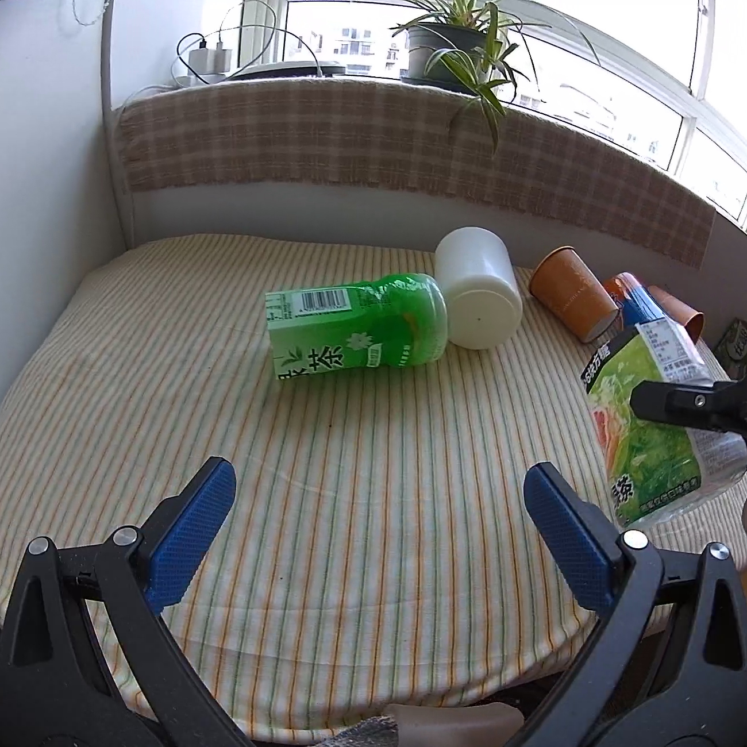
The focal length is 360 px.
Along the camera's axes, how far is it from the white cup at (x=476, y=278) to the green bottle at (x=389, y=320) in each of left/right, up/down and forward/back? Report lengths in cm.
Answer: Left: 6 centimeters, then down: 3 centimeters, then back: 3 centimeters
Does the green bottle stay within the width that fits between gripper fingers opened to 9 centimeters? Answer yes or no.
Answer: Yes
